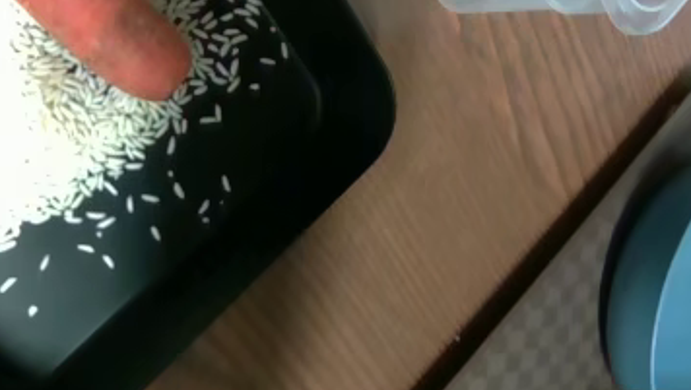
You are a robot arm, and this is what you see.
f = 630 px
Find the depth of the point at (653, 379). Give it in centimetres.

The camera is 35.3 centimetres from the point at (653, 379).

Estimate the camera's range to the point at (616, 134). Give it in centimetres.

Looks like 37.6 centimetres.

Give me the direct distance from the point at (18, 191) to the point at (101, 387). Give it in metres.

Approximately 0.073 metres.

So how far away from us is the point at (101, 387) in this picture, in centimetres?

Looks like 20.9 centimetres.

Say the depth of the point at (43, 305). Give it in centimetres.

Looks like 21.9 centimetres.

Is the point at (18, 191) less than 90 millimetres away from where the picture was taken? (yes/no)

no

